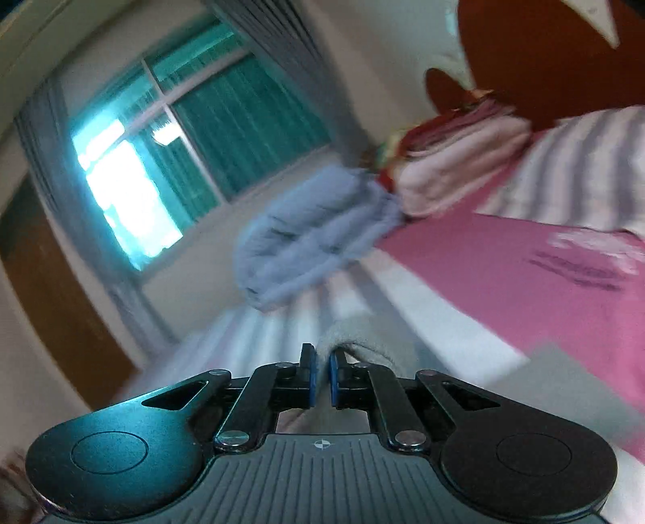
What distance is the point at <386, 209> from the camera at? The estimated depth of the point at <386, 209> from the camera is 0.83m.
How far off is the point at <240, 129> from whoever took this picture? As far as I can tell, the point at <240, 129> is 1.67m from the camera.
How far off is the point at <253, 99> from whoever took this picture? The point at <253, 99> sits 1.63m from the camera.
What's the depth of the point at <309, 111> in this frame? Looking through the camera, the point at <309, 111> is about 1.58m away.
